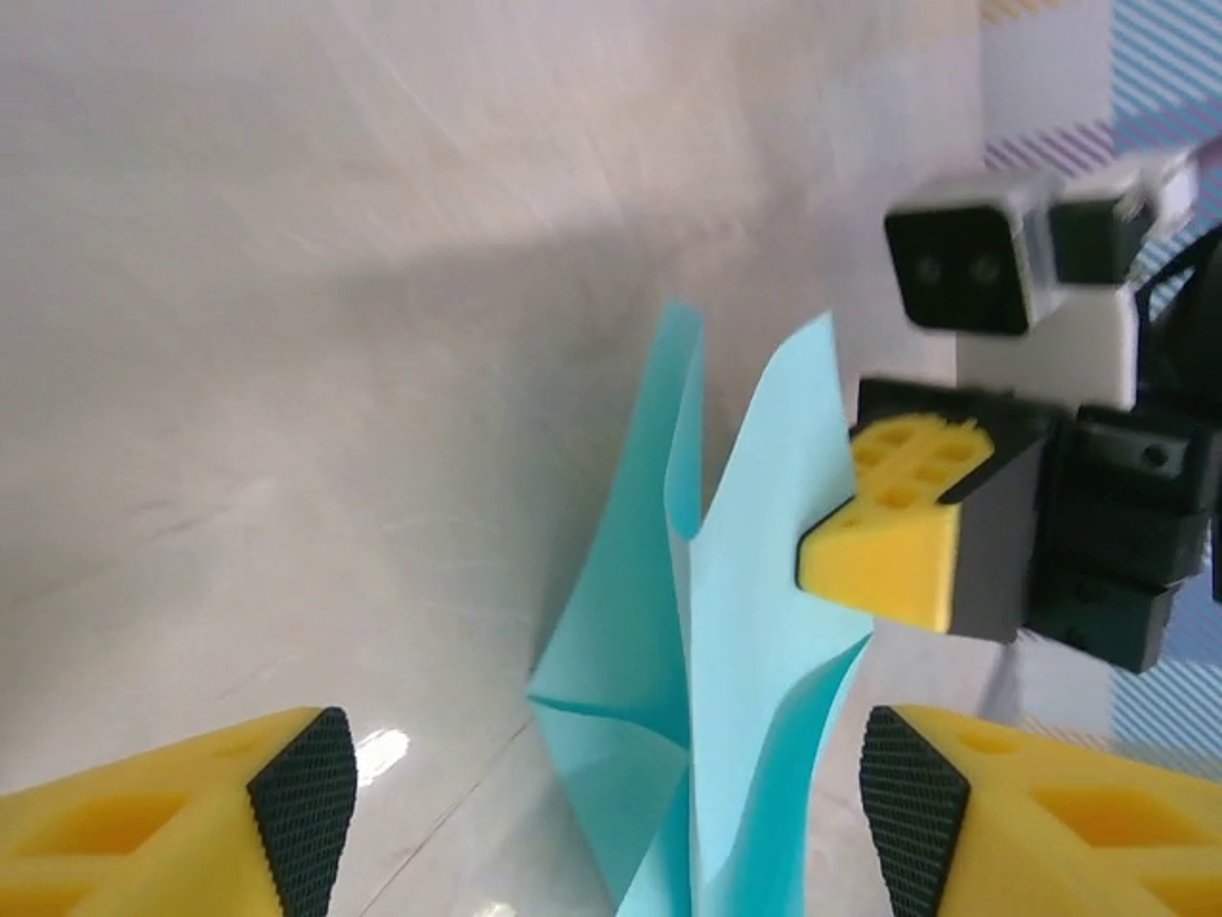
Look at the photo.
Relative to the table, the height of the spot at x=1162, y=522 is 11.5 cm.
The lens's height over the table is 11.9 cm.
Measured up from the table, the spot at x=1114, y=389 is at 10.3 cm.
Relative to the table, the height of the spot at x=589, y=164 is 0.0 cm.
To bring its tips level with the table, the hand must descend 6.3 cm.
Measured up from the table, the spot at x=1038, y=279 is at 8.8 cm.
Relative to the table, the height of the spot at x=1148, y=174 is 11.0 cm.
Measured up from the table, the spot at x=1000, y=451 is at 8.1 cm.
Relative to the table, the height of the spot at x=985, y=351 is 7.0 cm.
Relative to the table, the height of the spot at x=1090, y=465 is 9.8 cm.
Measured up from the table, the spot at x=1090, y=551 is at 9.9 cm.
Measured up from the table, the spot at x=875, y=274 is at 0.0 cm.
